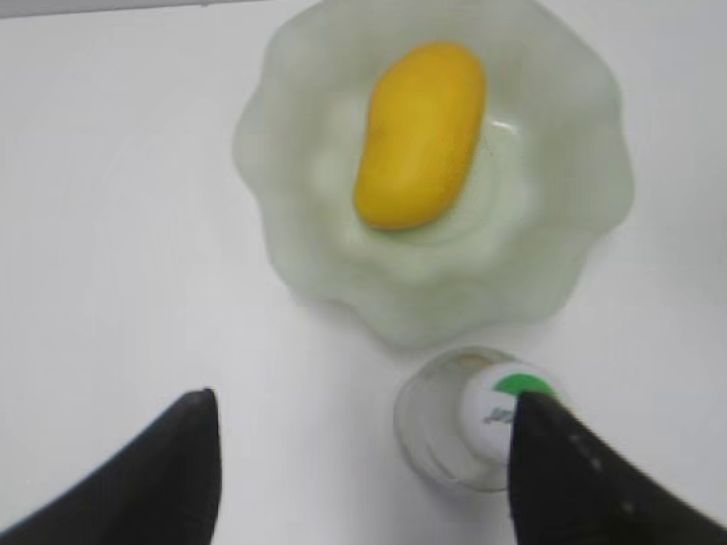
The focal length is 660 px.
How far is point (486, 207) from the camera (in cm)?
39.0
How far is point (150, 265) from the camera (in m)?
0.388
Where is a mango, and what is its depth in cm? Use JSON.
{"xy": [426, 106], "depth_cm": 34.9}
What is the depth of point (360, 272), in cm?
36.3
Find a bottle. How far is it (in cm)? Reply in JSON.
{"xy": [486, 389], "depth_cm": 20.3}
